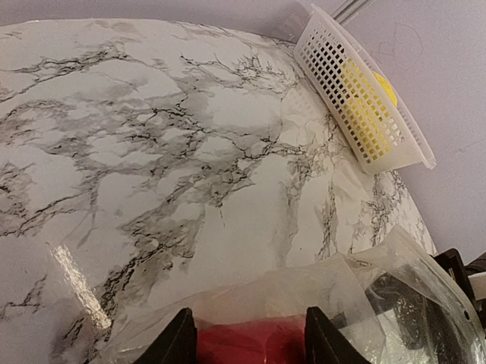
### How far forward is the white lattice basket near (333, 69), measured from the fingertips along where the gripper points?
36.0 centimeters

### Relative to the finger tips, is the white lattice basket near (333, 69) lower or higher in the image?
Higher

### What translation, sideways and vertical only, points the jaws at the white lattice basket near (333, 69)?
Right by 13.9 centimeters, up by 10.7 centimeters

